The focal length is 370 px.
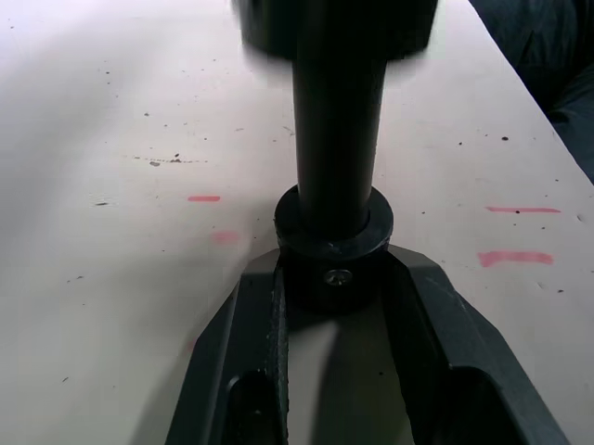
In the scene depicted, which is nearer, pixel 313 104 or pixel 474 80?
pixel 313 104

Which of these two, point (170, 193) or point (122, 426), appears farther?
point (170, 193)

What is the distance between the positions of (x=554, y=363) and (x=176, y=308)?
0.305 feet

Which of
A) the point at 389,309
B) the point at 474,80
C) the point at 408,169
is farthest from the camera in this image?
the point at 474,80

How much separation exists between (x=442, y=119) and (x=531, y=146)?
0.036m

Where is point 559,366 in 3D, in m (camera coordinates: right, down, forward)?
(0.060, 0.033, 0.084)

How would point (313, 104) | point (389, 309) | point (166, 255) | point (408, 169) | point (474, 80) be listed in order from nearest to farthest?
point (313, 104), point (389, 309), point (166, 255), point (408, 169), point (474, 80)

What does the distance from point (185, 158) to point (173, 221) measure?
0.107 ft

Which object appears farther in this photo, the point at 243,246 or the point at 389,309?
the point at 243,246

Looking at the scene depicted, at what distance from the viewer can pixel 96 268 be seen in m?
0.106

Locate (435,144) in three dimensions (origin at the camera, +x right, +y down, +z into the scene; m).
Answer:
(0.055, -0.031, 0.146)

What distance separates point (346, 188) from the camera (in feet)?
0.238

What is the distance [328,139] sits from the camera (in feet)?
0.213

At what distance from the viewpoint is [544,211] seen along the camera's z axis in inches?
4.64

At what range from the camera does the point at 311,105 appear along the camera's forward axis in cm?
6.2

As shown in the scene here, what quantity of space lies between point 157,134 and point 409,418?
0.445 feet

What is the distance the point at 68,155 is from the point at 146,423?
110mm

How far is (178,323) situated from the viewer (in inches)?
3.67

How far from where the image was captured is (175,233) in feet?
0.373

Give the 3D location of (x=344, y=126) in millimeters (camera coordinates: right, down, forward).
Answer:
(8, -17, 63)

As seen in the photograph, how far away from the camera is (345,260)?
3.06 inches

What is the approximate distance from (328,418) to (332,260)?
35 millimetres

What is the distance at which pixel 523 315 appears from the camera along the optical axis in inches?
3.65
